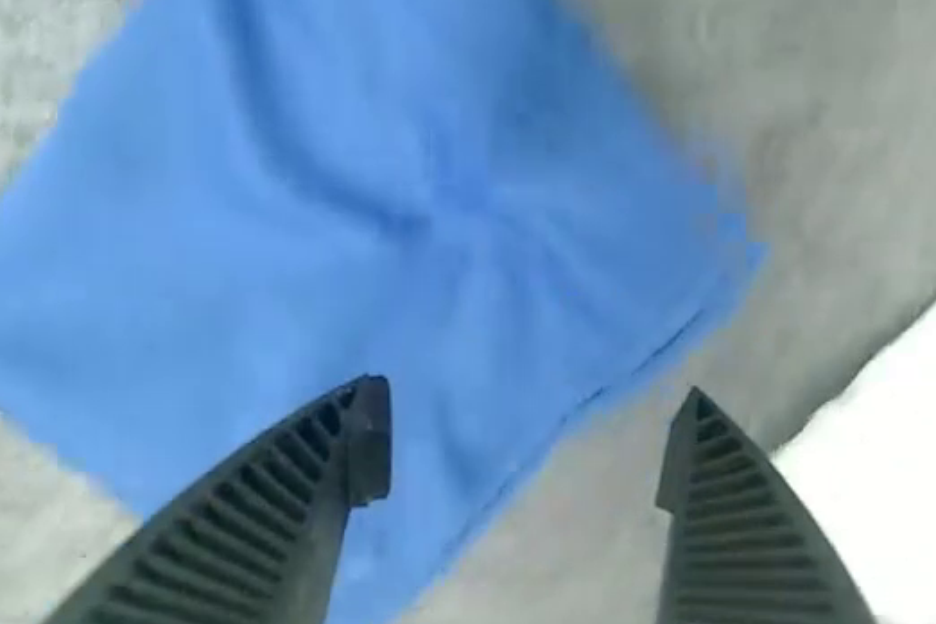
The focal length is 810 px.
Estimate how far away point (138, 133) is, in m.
0.206
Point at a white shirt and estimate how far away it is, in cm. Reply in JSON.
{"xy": [915, 434], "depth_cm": 20.0}
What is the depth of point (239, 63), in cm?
20.1
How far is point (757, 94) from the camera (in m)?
0.198
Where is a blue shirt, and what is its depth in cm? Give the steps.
Pixel: (379, 199)
Endpoints: (97, 51), (579, 420)
Size in the image = √((579 - 97)² + (420 - 51)²) = 607 px
True size ≈ 15.7 cm
Depth = focal length × true size / size in the image = 810 × 15.7 / 607 = 21.0 cm
